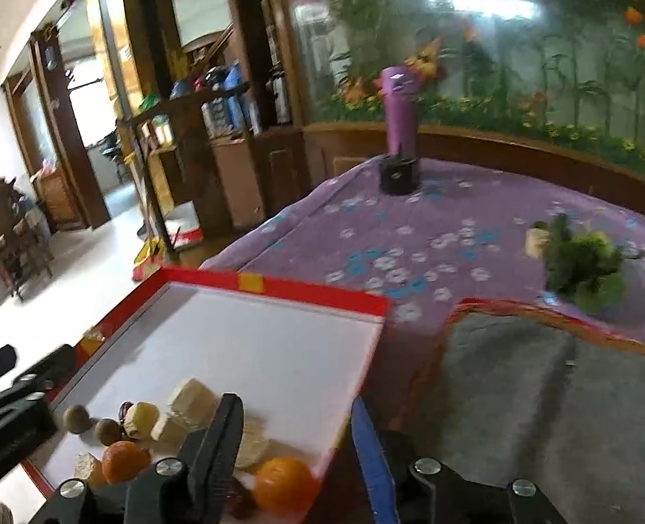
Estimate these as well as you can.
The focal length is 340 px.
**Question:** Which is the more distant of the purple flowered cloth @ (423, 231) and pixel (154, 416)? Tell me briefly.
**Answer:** The more distant is the purple flowered cloth @ (423, 231).

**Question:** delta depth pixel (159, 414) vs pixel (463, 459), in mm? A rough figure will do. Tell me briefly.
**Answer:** Just about 41 mm.

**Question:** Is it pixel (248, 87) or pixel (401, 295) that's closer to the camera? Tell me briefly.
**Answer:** Pixel (401, 295) is in front.

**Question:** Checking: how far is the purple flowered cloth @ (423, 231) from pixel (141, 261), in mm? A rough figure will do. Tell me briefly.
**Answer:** I get 2092 mm.

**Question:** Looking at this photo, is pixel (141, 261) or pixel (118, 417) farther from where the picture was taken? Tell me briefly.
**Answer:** Pixel (141, 261), by depth.

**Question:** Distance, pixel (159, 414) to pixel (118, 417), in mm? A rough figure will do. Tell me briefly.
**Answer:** Around 39 mm.

